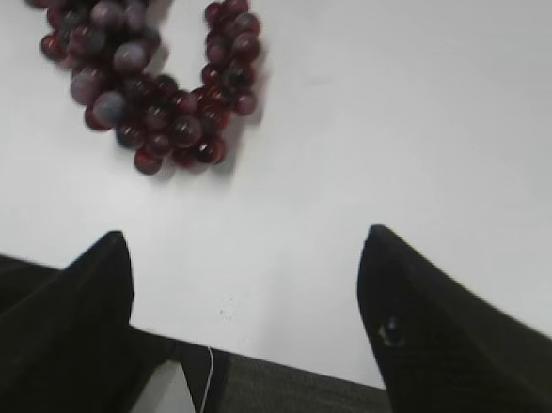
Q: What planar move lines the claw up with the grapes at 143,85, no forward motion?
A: Left 5.6 centimeters, then up 0.9 centimeters.
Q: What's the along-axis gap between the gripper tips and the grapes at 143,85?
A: About 15.7 centimeters.
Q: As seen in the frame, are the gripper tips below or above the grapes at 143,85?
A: Below.
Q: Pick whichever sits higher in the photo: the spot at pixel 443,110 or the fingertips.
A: The spot at pixel 443,110.
